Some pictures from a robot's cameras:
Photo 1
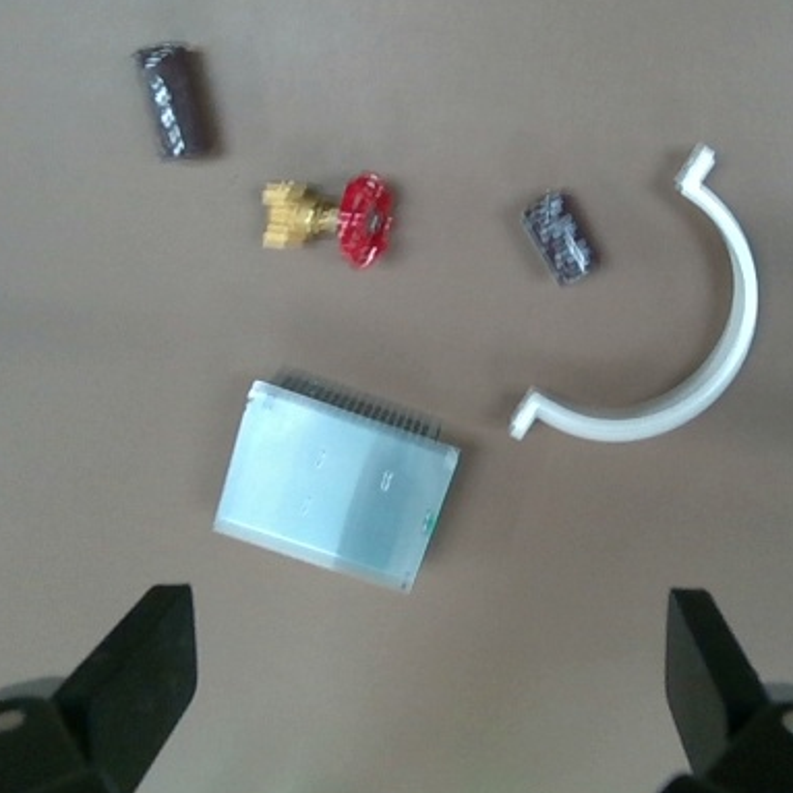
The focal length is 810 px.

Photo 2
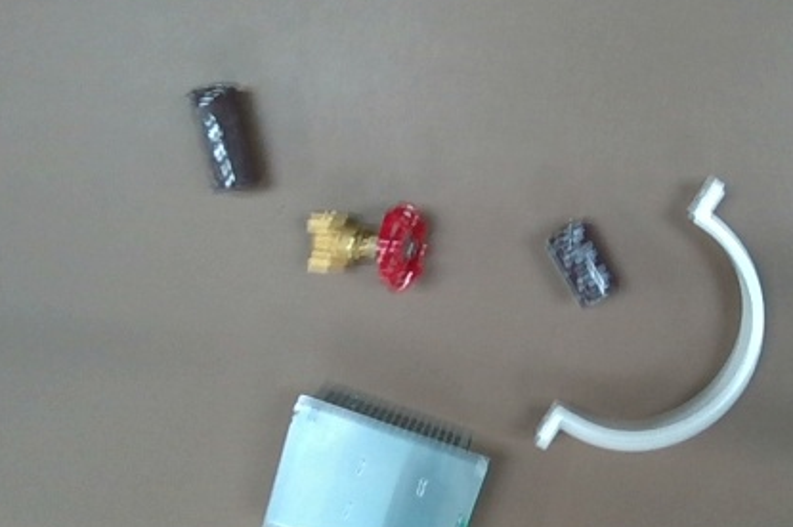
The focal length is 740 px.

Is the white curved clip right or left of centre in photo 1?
right
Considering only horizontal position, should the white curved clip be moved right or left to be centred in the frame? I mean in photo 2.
left
